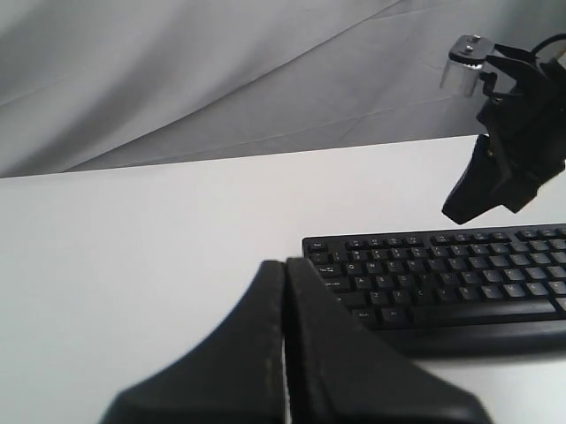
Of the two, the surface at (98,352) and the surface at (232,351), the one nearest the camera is the surface at (232,351).
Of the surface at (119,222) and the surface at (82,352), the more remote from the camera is the surface at (119,222).
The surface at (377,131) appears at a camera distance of 42.7 inches.
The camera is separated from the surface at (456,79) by 12.2 inches.
